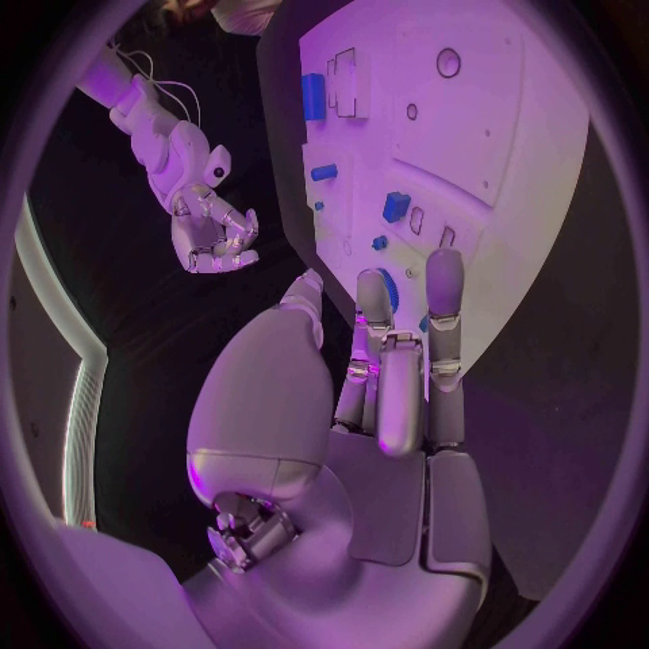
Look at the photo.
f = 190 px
**Question:** When you look at this photo, can you tell me which of the two, pixel (160, 337) or pixel (387, 135), is positioned farther away from the camera that took it?
**Answer:** Pixel (160, 337)

**Question:** Distance from pixel (198, 288) to pixel (486, 381)?
**Answer:** 52.3in

**Question:** Verify: pixel (334, 267) has smaller depth from the camera than pixel (486, 381). Write 1 for yes and 0 for no.
**Answer:** 0

**Question:** Estimate the camera's range to pixel (311, 157).
**Answer:** 10.5in

**Question:** Give me the range from the camera to pixel (198, 288).
**Answer:** 39.4in

**Question:** What distance separates pixel (254, 272) from the camera?
**Answer:** 40.7in

